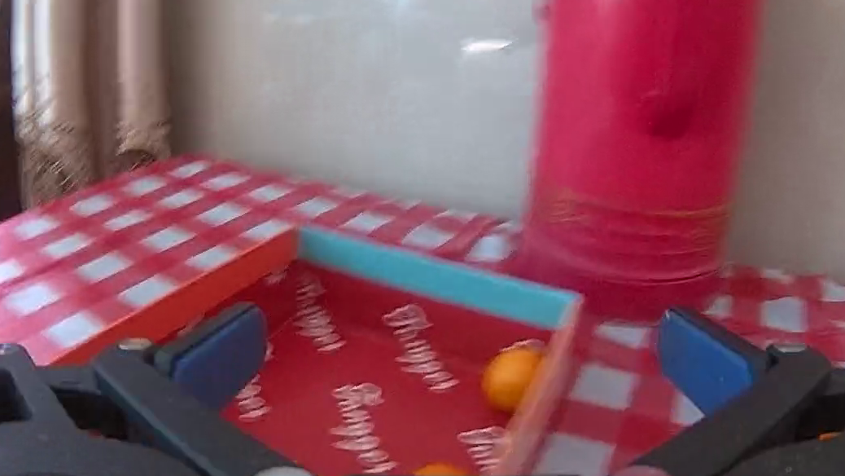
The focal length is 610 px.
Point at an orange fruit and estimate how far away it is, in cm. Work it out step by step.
Position in the image: (513, 376)
Opposite edges: (492, 408), (527, 339)
Span in pixels = sqrt((527 - 492)^2 + (408 - 339)^2) = 77 px
Actual span: about 3.7 cm
Depth = focal length * actual span / span in pixels = 610 * 3.7 / 77 = 29.3 cm
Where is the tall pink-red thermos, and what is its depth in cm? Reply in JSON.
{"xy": [651, 37], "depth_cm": 32.0}
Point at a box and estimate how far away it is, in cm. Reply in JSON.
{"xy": [399, 363], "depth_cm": 31.1}
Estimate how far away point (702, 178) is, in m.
0.348
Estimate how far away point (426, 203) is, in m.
0.583
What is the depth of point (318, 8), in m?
0.585
